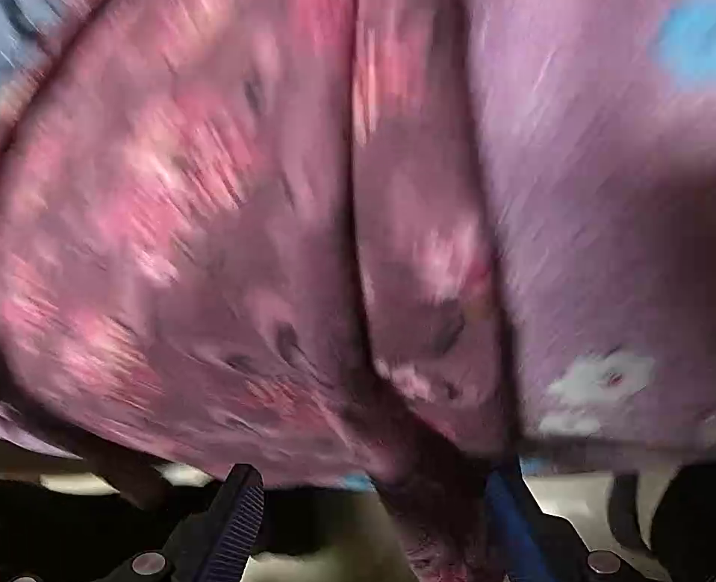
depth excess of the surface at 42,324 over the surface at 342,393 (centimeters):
7
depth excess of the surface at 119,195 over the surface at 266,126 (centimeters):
4
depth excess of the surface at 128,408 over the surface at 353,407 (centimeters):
7
